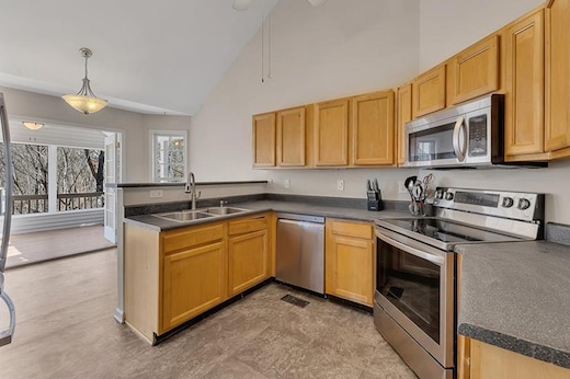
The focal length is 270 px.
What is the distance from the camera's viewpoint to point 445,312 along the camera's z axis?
1.51 metres

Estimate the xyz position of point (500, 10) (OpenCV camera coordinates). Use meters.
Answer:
(1.53, -1.28, 1.83)

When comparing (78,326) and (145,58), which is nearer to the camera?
(78,326)

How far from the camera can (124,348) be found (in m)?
2.05

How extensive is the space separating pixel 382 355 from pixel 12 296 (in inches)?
142

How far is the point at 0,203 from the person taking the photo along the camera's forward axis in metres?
1.11

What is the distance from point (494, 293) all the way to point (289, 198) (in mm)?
2929

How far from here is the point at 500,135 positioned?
1.55 m

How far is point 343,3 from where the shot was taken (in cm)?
310

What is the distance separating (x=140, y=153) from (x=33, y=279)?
280cm

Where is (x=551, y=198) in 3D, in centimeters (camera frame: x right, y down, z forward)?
(155, 5, 153)

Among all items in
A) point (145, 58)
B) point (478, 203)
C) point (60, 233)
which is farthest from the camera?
point (60, 233)

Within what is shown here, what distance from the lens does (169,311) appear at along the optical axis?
6.91ft

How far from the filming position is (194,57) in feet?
13.4

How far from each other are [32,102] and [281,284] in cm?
474

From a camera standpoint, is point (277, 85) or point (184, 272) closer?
point (184, 272)

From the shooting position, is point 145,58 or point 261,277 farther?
point 145,58

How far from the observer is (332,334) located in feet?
7.19

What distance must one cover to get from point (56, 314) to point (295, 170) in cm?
282

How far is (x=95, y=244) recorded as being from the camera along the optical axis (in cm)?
495

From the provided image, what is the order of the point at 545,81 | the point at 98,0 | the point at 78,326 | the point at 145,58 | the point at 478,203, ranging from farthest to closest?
the point at 145,58, the point at 98,0, the point at 78,326, the point at 478,203, the point at 545,81

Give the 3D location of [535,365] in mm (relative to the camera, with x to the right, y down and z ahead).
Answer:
(584, 407, 632)

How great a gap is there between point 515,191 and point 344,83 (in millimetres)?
2068
